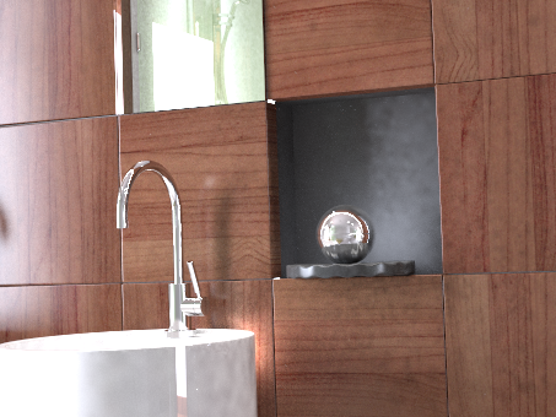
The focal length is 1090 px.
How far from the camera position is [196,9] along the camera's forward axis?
2010 millimetres

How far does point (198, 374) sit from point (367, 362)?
34 cm

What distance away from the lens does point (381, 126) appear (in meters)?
1.97

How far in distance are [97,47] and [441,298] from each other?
32.7 inches

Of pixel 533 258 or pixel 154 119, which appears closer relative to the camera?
pixel 533 258

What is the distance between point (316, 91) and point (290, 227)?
0.89ft

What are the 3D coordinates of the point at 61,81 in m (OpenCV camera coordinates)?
(-0.42, -0.25, 2.15)

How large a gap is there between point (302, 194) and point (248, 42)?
11.8 inches

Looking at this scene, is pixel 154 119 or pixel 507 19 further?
pixel 154 119

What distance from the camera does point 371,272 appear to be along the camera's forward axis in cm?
176

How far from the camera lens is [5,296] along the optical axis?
2.20m

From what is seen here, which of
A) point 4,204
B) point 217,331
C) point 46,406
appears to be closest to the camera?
point 46,406

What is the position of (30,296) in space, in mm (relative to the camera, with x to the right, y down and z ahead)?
(-481, 171, 2170)

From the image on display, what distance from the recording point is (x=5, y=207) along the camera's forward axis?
7.22 ft

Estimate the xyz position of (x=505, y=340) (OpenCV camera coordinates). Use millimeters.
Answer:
(367, 213, 1744)

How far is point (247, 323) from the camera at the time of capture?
195 centimetres

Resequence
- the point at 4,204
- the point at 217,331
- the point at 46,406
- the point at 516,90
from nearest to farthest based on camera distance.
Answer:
the point at 46,406 → the point at 516,90 → the point at 217,331 → the point at 4,204

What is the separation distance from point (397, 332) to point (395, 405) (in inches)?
4.8

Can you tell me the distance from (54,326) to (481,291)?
85 cm

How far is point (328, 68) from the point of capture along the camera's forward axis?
6.22ft

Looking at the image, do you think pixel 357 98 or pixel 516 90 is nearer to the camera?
pixel 516 90

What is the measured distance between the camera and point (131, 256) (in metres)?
2.07

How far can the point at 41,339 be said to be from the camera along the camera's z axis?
1920 mm
